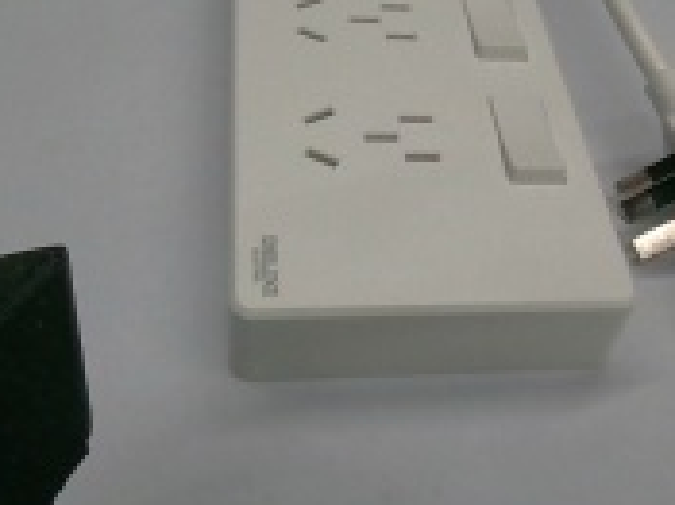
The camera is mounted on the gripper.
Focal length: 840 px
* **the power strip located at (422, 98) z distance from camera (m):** 0.205
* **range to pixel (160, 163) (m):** 0.222
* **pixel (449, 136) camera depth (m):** 0.198
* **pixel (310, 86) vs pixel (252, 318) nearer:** pixel (252, 318)
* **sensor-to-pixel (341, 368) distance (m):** 0.181
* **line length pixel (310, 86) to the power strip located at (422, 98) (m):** 0.027
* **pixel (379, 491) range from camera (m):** 0.169
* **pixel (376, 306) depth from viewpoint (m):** 0.168
